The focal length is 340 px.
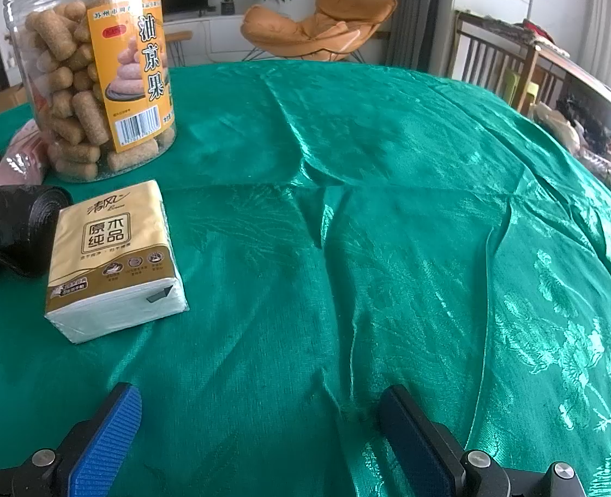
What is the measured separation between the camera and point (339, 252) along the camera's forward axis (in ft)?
0.530

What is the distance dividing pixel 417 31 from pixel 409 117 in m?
2.211

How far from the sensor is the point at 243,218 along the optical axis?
172 millimetres

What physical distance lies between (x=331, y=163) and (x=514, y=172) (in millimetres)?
181

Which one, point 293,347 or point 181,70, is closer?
point 293,347

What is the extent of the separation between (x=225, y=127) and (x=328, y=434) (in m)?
0.231

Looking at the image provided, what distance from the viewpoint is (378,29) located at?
2057 millimetres

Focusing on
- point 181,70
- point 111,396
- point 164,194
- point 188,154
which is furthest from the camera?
point 181,70

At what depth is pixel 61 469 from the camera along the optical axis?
0.162ft

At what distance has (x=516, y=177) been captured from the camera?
256mm

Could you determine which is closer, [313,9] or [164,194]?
[164,194]

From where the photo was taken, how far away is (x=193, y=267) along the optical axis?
0.477 ft

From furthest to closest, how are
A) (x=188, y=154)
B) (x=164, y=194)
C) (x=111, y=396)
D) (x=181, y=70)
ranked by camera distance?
(x=181, y=70) → (x=188, y=154) → (x=164, y=194) → (x=111, y=396)

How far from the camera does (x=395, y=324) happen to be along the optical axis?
0.134 metres

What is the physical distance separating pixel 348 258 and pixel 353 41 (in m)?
1.735

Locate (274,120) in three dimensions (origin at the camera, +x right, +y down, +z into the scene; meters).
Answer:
(-0.023, -0.107, 0.266)

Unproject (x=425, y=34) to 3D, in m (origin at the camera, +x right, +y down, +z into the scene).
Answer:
(0.863, -1.483, 1.879)

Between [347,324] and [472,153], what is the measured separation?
9.02 inches

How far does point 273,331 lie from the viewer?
126 mm

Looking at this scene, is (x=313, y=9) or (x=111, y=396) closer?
(x=111, y=396)

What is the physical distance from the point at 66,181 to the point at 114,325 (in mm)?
147

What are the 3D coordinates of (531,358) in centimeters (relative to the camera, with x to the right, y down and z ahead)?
(11.0, 4.6, 12.8)

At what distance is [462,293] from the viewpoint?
15.1cm
